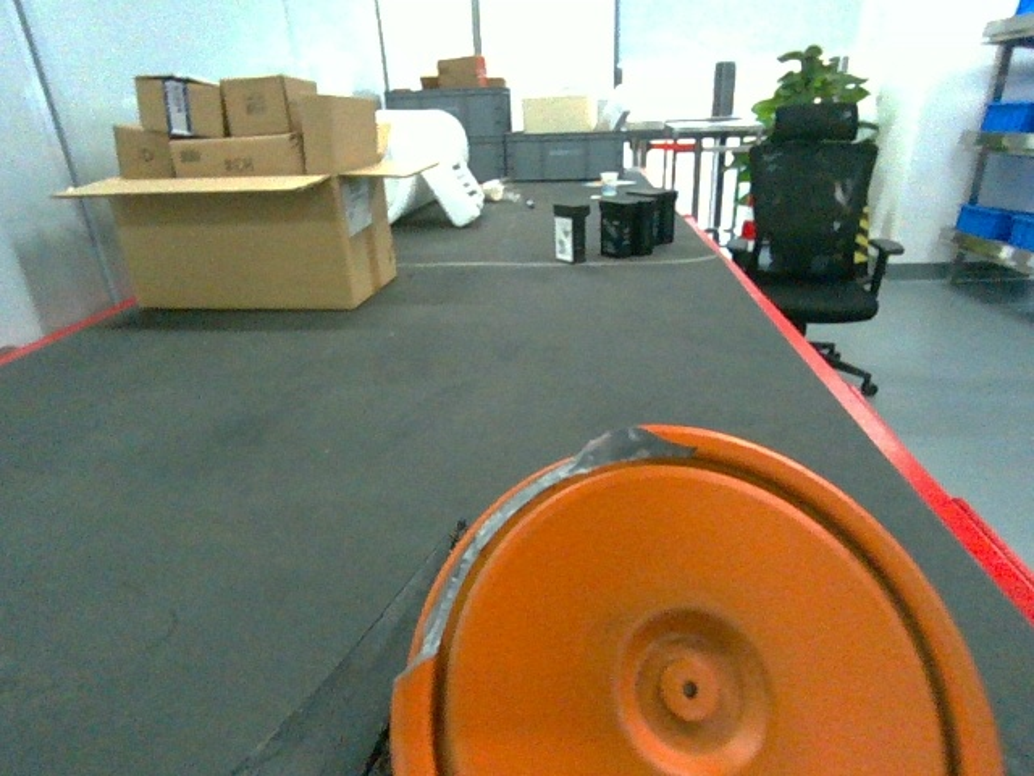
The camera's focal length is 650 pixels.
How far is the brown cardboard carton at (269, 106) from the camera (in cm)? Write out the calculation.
True span ≈ 9.5 cm
Edge pixels: (267, 76), (271, 132)
Span in the image = √((271 − 267)² + (132 − 76)²) = 56 px
Distance = focal length × true span ÷ span in the image = 650 × 9.5 ÷ 56 = 110.3 cm
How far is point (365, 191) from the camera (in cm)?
129.4
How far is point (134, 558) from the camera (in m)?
0.580
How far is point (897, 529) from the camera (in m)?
0.581
